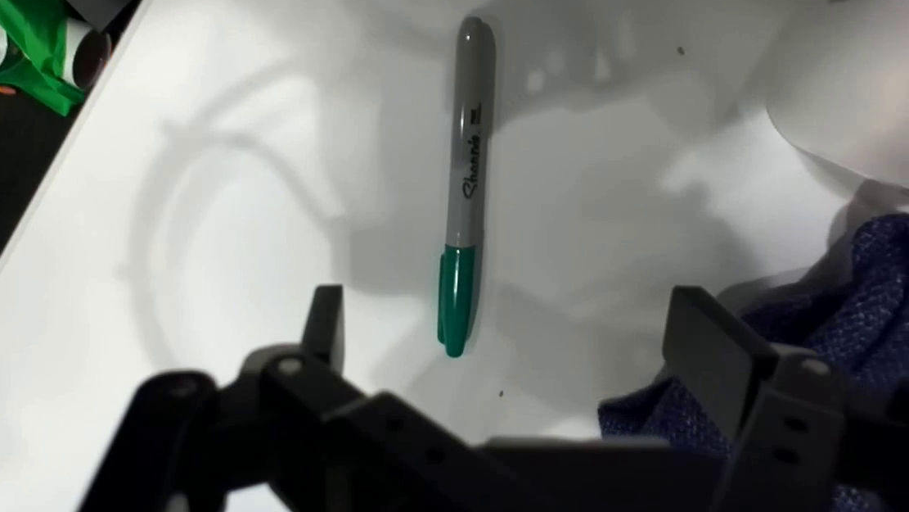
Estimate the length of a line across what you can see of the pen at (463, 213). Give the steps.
True size ≈ 13.4 cm
Endpoints: (453, 356), (479, 19)
Apparent size = √((479 - 453)² + (356 - 19)²) = 338 px
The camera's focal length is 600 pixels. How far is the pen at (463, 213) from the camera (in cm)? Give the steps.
Depth = focal length · true size / apparent size = 600 · 13.4 / 338 = 23.8 cm
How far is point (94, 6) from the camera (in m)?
0.818
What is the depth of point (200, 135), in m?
0.232
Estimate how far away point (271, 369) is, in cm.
11.3
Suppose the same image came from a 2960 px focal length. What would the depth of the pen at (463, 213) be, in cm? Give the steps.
Depth = focal length · true size / apparent size = 2960 · 13.4 / 338 = 117.3 cm
